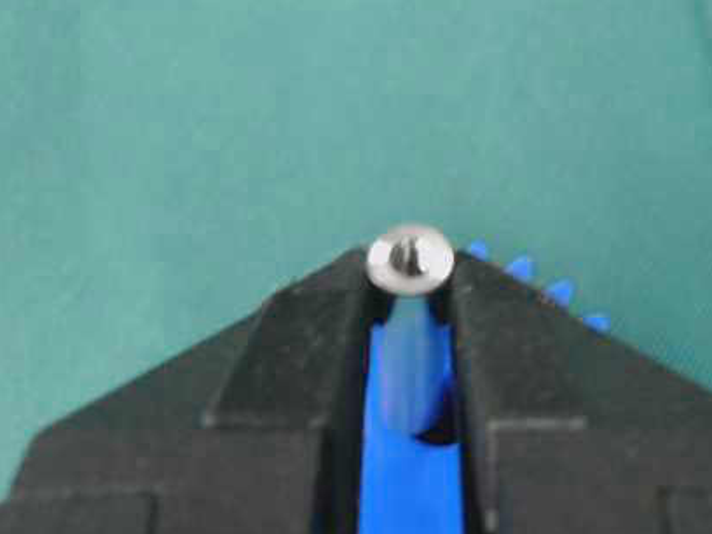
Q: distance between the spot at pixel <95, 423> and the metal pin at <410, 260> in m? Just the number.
0.055

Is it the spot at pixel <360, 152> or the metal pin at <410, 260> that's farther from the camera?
spot at pixel <360, 152>

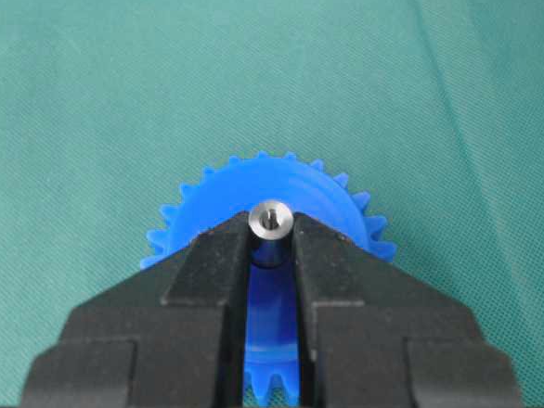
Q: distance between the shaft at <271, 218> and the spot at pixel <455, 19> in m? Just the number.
0.165

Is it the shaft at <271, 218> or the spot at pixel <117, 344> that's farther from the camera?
shaft at <271, 218>

